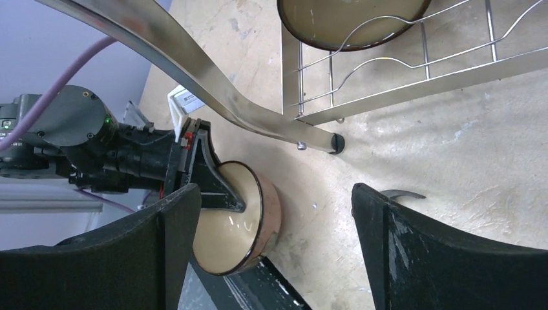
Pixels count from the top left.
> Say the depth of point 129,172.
I'd estimate 30.2 centimetres.
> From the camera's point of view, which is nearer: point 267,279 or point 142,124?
Point 267,279 is in front.
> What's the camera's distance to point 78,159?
It's roughly 25.9 centimetres from the lens.
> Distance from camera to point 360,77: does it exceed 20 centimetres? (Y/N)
Y
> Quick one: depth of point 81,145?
Somewhere near 24.2 centimetres.
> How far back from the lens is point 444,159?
I'd estimate 23.6 centimetres.
